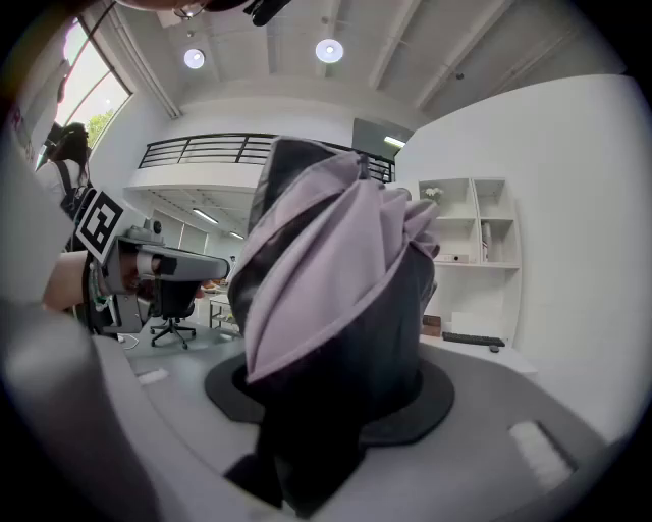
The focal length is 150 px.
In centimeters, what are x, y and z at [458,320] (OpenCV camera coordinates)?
(96.5, 45.8, 88.3)

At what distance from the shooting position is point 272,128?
100.92 inches

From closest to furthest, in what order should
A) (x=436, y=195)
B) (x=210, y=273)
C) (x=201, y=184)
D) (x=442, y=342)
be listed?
(x=210, y=273), (x=442, y=342), (x=436, y=195), (x=201, y=184)

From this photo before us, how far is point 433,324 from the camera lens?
0.894 metres

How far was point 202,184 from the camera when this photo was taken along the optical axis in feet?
7.267

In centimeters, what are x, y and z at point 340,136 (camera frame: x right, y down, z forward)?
(28.6, -261.5, 278.6)

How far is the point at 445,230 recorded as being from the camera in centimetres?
106.0

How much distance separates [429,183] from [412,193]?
16.2cm

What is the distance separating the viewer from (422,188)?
39.78 inches

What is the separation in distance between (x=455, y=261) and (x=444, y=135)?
177.4 cm

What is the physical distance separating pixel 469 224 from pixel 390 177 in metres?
2.391

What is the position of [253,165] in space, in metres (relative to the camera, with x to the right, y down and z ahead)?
(-1.307, -1.634, 2.325)

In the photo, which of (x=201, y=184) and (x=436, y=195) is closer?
(x=436, y=195)

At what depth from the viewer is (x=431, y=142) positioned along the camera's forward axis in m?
1.592

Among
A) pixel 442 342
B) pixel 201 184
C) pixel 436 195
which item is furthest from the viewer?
pixel 201 184

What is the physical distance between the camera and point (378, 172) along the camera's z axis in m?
2.787

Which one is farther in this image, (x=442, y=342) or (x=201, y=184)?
(x=201, y=184)

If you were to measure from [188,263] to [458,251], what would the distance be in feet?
4.752

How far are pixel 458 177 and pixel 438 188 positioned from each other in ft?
0.565

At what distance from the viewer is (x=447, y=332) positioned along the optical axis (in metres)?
0.857

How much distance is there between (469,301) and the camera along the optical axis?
0.962 m

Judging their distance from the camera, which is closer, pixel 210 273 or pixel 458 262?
pixel 210 273

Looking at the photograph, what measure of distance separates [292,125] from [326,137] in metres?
0.766
